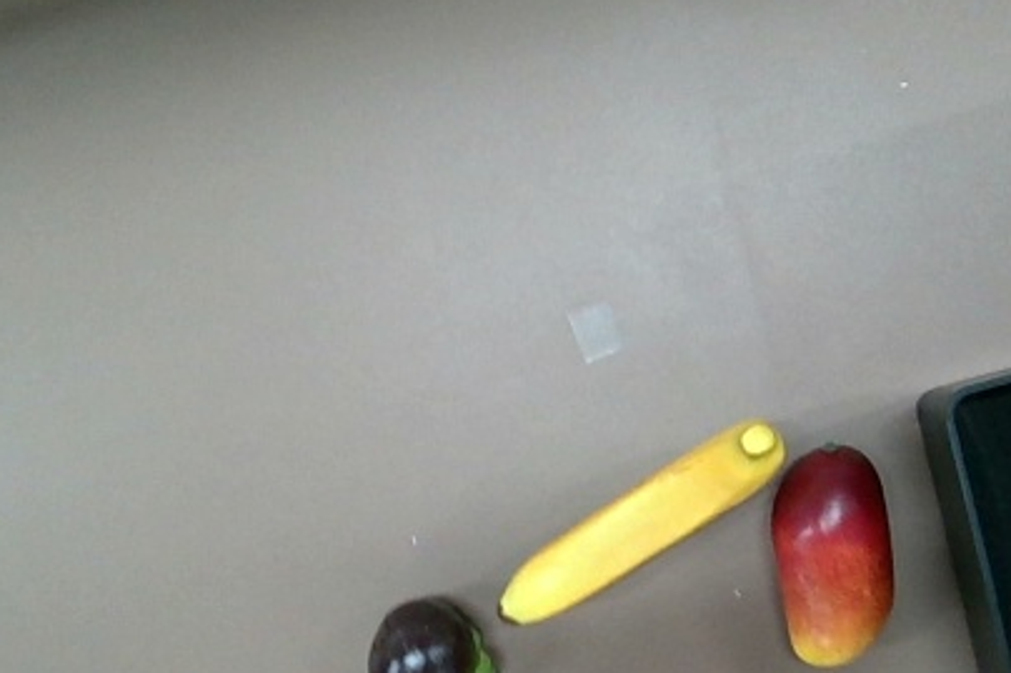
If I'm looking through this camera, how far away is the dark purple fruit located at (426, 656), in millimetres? 527 millimetres.
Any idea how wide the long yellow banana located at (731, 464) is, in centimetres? 3.5 centimetres.
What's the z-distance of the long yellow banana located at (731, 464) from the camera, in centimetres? 50.7 centimetres.
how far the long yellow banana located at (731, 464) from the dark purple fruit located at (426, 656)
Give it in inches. 7.7 inches.
